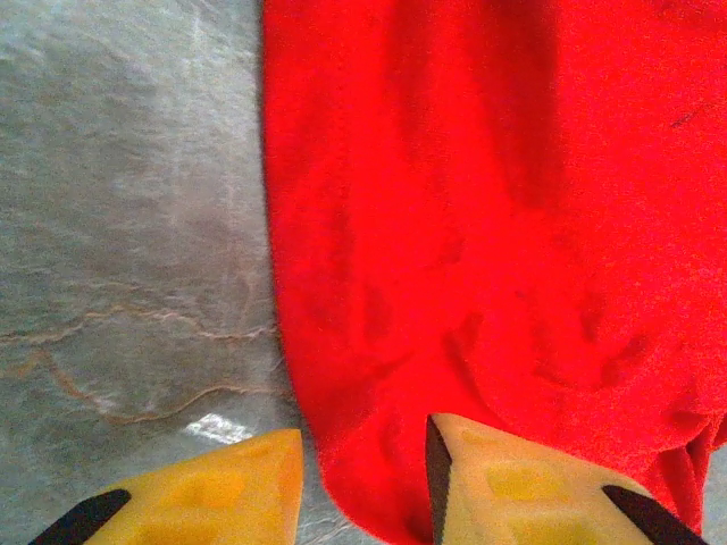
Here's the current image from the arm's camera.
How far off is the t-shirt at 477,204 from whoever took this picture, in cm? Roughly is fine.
12 centimeters
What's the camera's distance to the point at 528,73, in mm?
111 millimeters
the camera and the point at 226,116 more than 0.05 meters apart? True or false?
true
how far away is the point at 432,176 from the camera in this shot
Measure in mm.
108 millimeters
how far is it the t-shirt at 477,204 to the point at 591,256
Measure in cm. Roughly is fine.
4 centimeters
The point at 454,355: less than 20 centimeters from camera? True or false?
true
